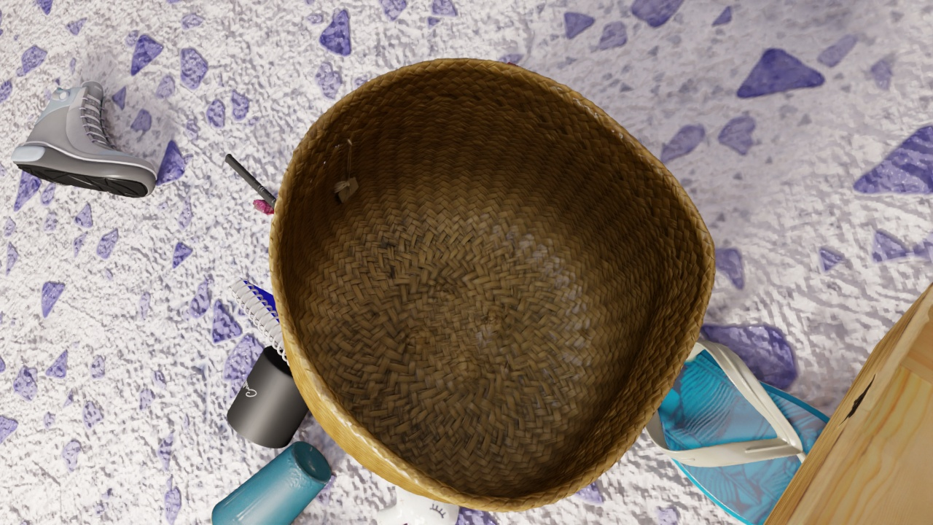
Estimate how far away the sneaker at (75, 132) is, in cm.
96.4
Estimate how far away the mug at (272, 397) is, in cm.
77.1
